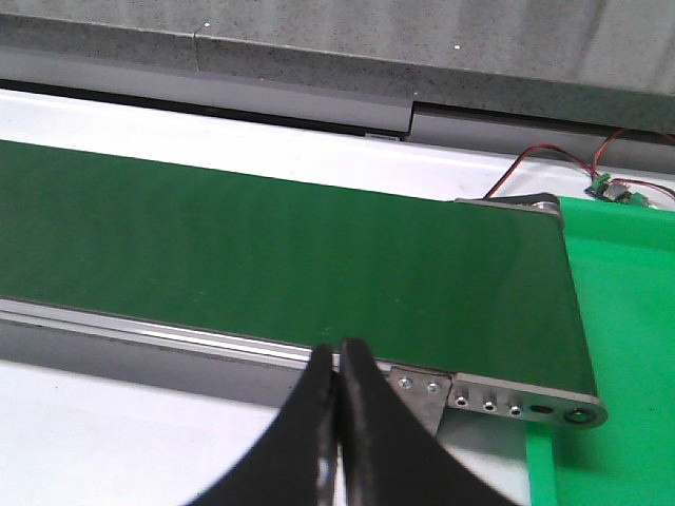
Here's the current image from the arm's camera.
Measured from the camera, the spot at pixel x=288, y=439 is 0.08 m away.
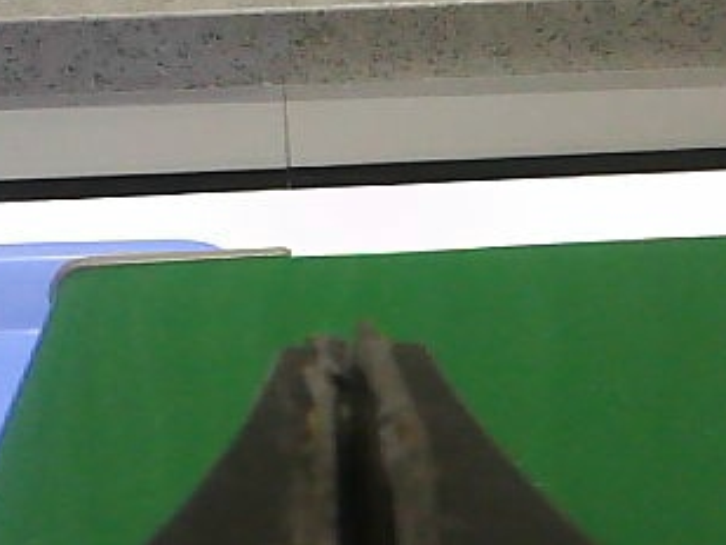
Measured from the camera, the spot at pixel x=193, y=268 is 0.38 m away.
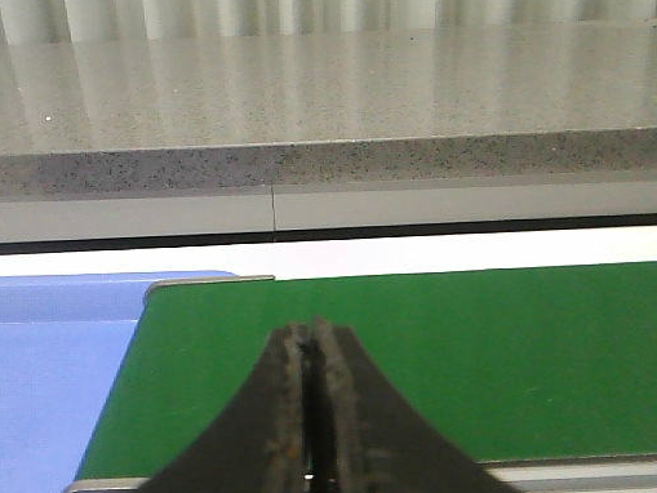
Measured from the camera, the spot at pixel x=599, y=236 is 0.53 m away.
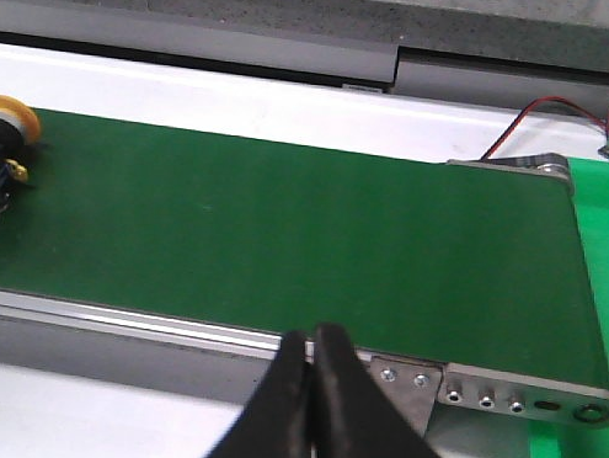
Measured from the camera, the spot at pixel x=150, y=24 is 0.56 m away.
